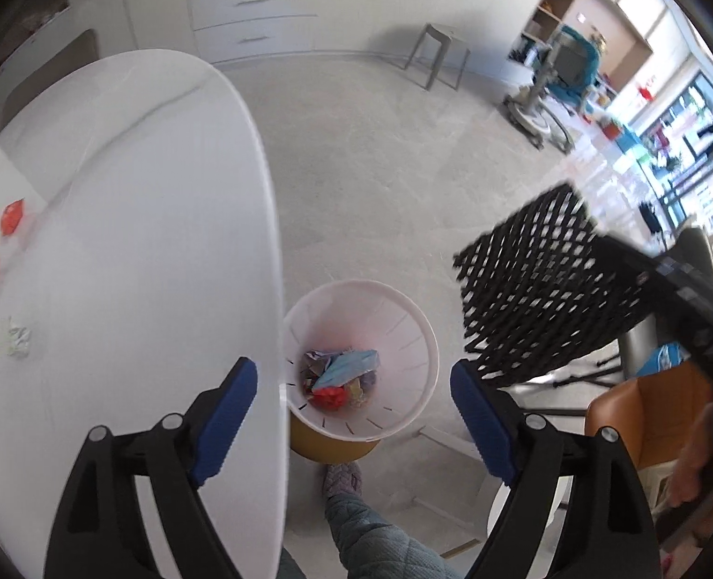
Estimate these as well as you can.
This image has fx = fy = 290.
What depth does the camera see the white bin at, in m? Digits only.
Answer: 0.460
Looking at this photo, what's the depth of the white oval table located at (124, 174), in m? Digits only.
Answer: 0.208
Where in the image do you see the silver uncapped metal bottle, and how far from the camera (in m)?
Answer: No silver uncapped metal bottle in view.
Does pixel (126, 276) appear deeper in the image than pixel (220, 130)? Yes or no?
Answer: No.
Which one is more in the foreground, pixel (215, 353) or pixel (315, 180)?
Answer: pixel (215, 353)
